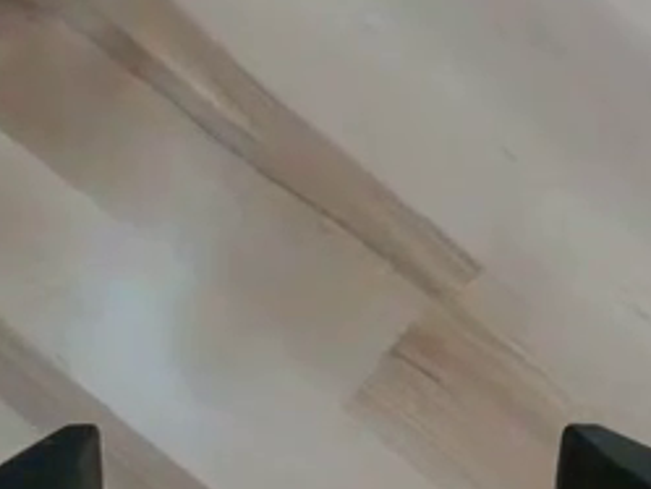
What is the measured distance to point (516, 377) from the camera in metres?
0.254

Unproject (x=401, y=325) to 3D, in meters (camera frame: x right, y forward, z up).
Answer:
(0.022, 0.253, -0.024)

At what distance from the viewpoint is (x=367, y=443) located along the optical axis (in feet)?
0.836

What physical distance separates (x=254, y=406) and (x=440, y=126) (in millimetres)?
99

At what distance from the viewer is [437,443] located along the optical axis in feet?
0.837

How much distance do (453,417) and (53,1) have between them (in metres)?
0.169

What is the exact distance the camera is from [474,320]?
0.253 metres

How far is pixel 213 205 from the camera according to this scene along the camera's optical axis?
0.823 ft

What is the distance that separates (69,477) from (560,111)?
0.198m

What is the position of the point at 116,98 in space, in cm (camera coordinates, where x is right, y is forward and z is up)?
(-6.1, 24.9, 4.2)

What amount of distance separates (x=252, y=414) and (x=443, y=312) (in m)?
0.065

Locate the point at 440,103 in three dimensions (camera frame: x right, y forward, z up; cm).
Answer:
(3.2, 25.0, 4.0)

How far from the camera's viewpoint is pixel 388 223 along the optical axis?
0.252 metres

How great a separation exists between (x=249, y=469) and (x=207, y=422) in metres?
0.019

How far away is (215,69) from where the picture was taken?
9.80 inches

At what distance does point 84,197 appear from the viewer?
0.251 meters

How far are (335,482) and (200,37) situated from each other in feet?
0.452

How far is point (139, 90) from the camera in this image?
249mm
